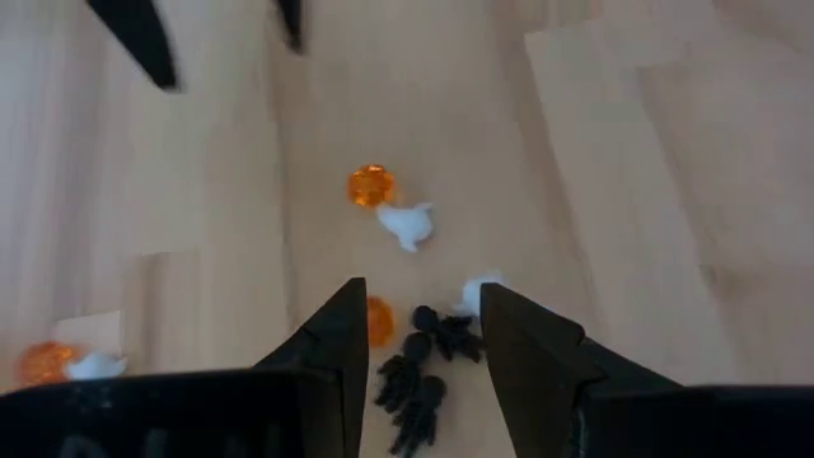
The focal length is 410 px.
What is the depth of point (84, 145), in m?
0.245
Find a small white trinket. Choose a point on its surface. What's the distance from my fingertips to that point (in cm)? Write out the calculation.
Where the fingertips would meet: at (447, 304), depth ≈ 11.0 cm
Small white trinket: at (405, 222), depth ≈ 18.7 cm
Forward = object depth - fingertip depth = 18.7 - 11.0 = 7.7 cm
Right of the fingertips ≈ -1.2 cm
Down from the fingertips ≈ -2.4 cm
Distance = √(forward² + right² + down²) = √(7.7² + (-1.2)² + (-2.4)²) = 8.2 cm
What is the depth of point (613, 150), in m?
0.190
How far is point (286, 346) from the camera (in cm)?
6.8
